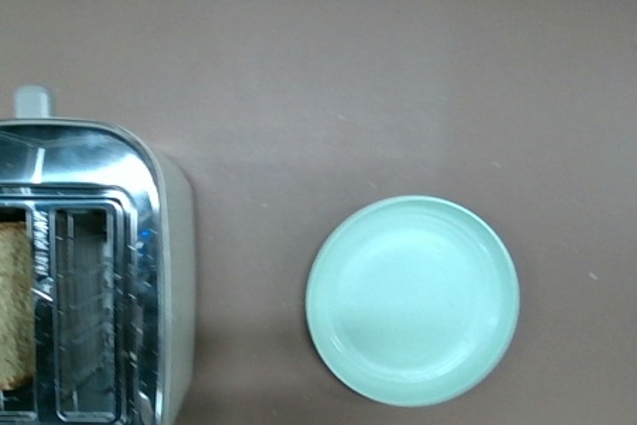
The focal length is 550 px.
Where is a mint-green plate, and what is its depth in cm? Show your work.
Pixel: (414, 284)
Endpoints: (366, 394), (460, 206)
Size in pixels = √((460 − 366)² + (394 − 206)²) = 210 px
True size ≈ 19.8 cm
Distance = focal length × true size / size in pixels = 550 × 19.8 / 210 = 51.9 cm
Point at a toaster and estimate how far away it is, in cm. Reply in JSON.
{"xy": [103, 205], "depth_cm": 34.2}
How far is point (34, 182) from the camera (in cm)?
33.8
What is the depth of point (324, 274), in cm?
51.7
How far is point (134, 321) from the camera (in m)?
0.35
